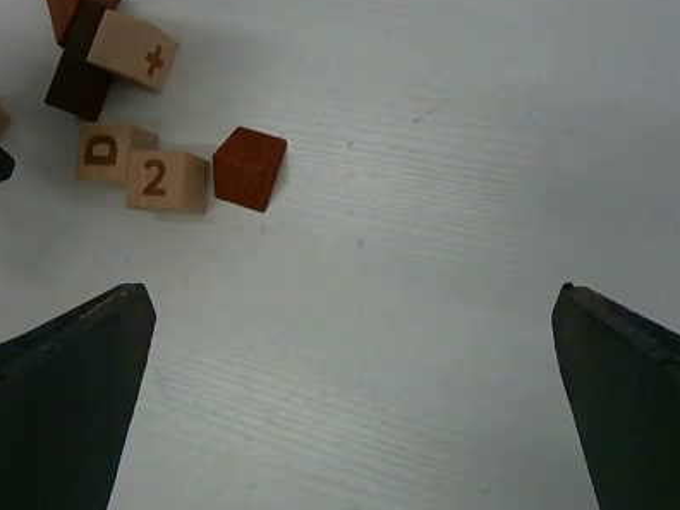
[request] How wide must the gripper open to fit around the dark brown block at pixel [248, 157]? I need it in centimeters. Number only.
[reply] 3.2
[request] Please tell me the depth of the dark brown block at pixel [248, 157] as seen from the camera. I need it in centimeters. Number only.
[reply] 33.9
